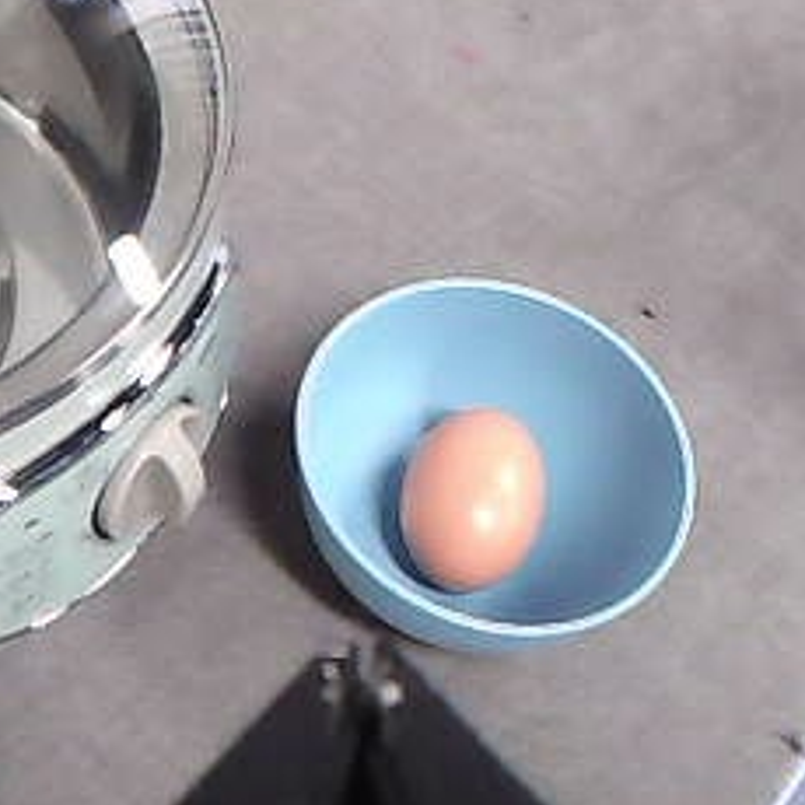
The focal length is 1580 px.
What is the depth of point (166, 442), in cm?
38.9
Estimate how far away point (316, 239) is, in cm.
55.8
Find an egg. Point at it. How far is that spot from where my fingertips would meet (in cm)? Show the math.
Where the fingertips would meet: at (358, 694), depth ~ 13.3 cm
Egg: at (477, 484), depth ~ 46.5 cm
Forward = object depth - fingertip depth = 46.5 - 13.3 = 33.2 cm
Right of the fingertips ~ 3.5 cm
Down from the fingertips ~ 0.6 cm
Straight-line distance = sqrt(forward**2 + right**2 + down**2) = sqrt(33.2**2 + 3.5**2 + 0.6**2) = 33.4 cm
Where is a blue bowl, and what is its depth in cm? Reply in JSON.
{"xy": [428, 351], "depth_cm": 49.6}
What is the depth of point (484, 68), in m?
0.619
